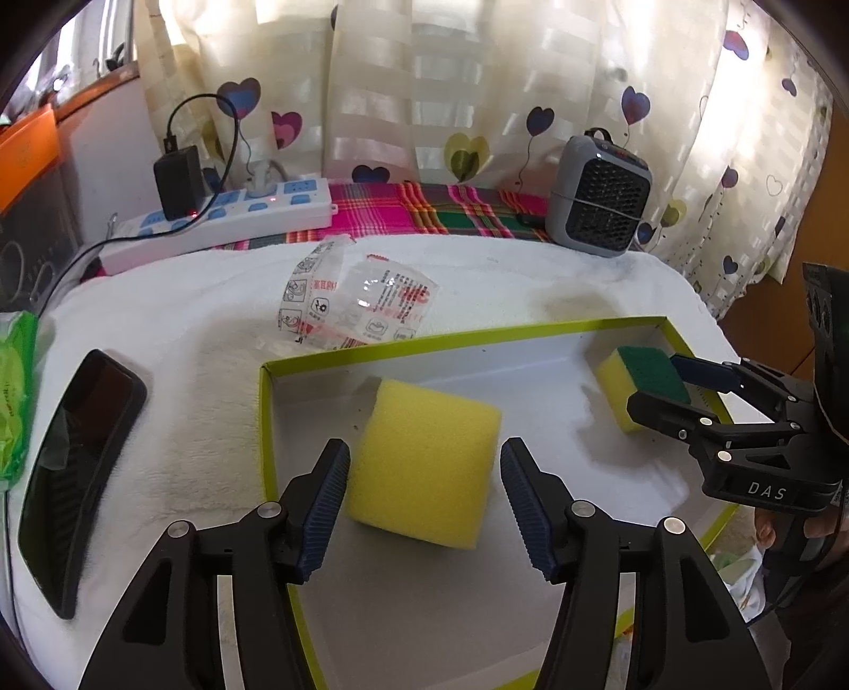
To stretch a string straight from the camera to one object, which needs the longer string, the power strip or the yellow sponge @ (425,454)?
The power strip
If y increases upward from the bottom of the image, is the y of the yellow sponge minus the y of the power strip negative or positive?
Negative
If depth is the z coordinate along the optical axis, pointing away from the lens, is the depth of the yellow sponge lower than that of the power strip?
Yes
